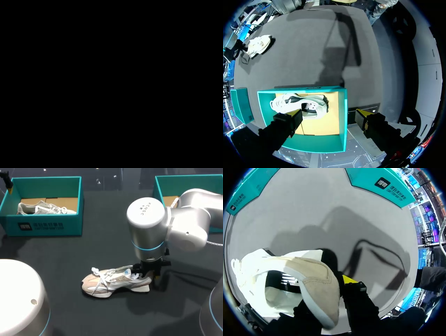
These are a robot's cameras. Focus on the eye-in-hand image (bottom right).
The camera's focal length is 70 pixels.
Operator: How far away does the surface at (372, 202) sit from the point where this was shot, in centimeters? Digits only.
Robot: 20.8
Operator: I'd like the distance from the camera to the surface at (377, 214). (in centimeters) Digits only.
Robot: 20.9
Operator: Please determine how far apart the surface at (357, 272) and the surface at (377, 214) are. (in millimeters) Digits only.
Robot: 212
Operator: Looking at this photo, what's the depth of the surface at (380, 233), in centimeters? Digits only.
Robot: 20.7
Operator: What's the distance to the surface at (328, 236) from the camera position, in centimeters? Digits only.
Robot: 17.5
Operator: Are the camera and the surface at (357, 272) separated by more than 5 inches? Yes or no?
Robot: yes
